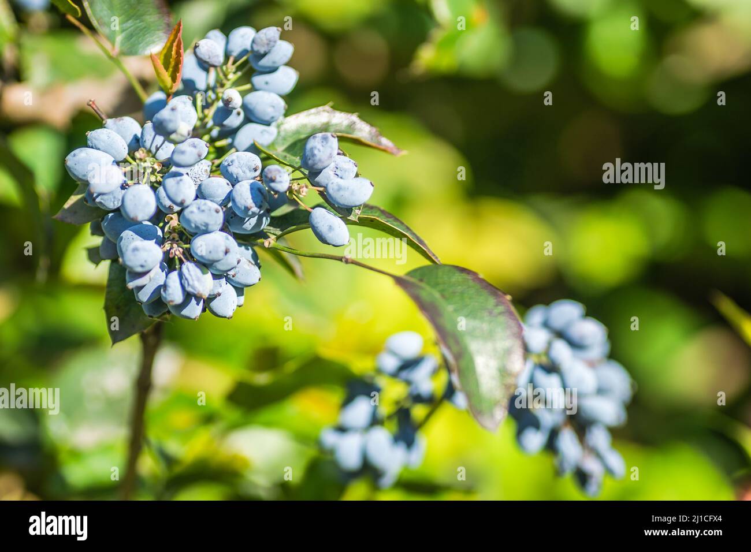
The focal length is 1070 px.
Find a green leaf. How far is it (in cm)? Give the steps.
Position in the image: (363, 220)
Opposite edges: (271, 217), (436, 256)
Size in the image = √((436 − 271)² + (256 − 217)²) = 170 px
Real size ≈ 3.6 cm
Depth = focal length × real size / size in the image = 1070 × 3.6 / 170 = 22.7 cm
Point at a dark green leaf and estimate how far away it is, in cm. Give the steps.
Position in the image: (472, 334)
Opposite edges: (435, 264), (506, 411)
Size in the image = √((506 − 435)² + (411 − 264)²) = 163 px
Real size ≈ 3.3 cm
Depth = focal length × real size / size in the image = 1070 × 3.3 / 163 = 21.7 cm
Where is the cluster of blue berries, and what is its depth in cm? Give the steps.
Position in the image: (192, 177)
Opposite edges: (147, 312), (245, 26)
Size in the image = √((245 − 147)² + (312 − 26)²) = 302 px
Real size ≈ 6.2 cm
Depth = focal length × real size / size in the image = 1070 × 6.2 / 302 = 22.0 cm
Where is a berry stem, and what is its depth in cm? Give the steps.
Position in the image: (140, 405)
Opposite edges: (125, 499), (155, 322)
Size in the image = √((155 − 125)² + (499 − 322)²) = 180 px
Real size ≈ 4.5 cm
Depth = focal length × real size / size in the image = 1070 × 4.5 / 180 = 26.8 cm
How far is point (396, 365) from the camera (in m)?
0.301
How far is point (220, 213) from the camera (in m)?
0.214
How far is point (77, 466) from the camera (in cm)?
34.2
